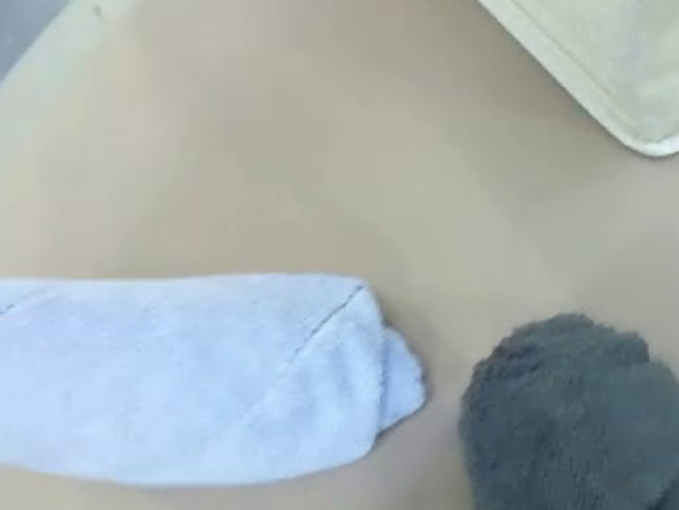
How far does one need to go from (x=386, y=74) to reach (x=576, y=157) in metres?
0.090

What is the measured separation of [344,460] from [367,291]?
0.069 meters

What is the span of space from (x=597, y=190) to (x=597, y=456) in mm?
115

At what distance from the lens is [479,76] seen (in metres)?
0.306

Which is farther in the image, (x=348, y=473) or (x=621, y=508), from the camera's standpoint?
(x=348, y=473)

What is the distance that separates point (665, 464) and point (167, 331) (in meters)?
0.167

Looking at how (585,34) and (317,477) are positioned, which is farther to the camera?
(317,477)

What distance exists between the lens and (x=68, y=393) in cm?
24.4

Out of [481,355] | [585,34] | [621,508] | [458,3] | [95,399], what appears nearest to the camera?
[621,508]

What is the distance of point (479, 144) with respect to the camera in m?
0.303

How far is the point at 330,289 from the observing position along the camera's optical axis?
0.288m

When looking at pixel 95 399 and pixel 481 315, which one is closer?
pixel 95 399

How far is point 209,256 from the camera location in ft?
1.137

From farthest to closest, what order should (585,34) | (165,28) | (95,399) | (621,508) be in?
(165,28)
(95,399)
(585,34)
(621,508)

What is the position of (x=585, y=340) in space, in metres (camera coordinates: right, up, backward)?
(0.075, -0.026, -0.225)

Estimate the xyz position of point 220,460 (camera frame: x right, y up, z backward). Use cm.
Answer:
(-4.7, -7.8, -28.4)

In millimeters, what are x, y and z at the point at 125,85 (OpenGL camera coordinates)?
(-112, 87, -379)

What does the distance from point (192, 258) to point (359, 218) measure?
0.274ft

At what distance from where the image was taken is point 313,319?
275 mm

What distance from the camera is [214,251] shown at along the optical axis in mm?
346

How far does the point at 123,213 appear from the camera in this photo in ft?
1.210

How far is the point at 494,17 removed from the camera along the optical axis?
302mm

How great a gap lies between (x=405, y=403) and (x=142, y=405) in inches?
3.93
